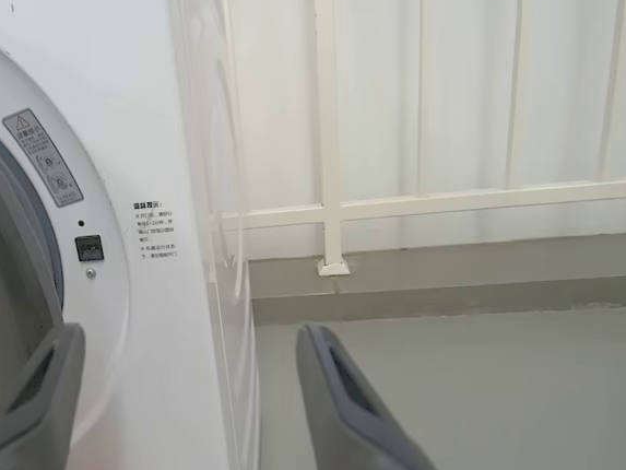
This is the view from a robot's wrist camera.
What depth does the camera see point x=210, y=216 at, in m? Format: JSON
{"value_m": 0.457}
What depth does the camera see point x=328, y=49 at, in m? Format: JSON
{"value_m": 1.145}
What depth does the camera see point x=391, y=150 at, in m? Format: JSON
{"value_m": 1.304}
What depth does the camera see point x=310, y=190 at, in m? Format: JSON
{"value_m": 1.284}
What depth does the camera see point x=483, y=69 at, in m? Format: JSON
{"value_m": 1.273}
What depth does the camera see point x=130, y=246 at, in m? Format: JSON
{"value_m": 0.401}
